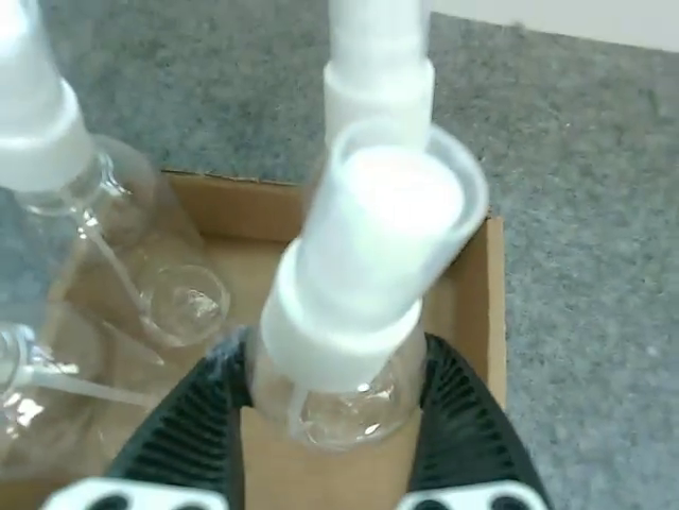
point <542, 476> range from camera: 17.6 cm
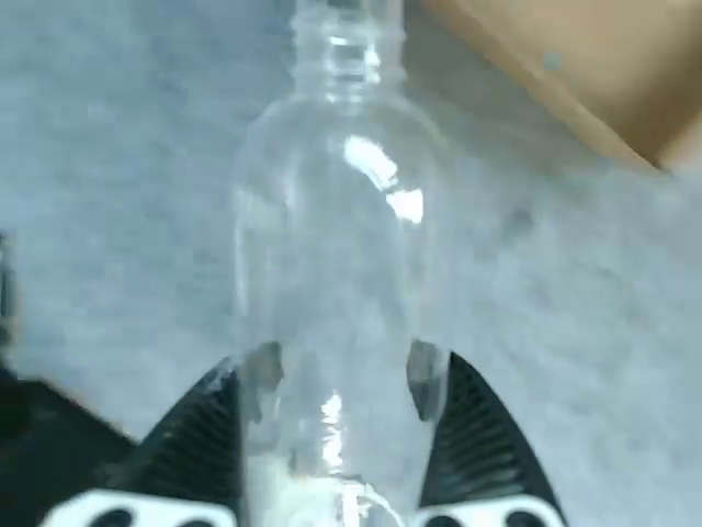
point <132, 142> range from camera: 21.6 cm
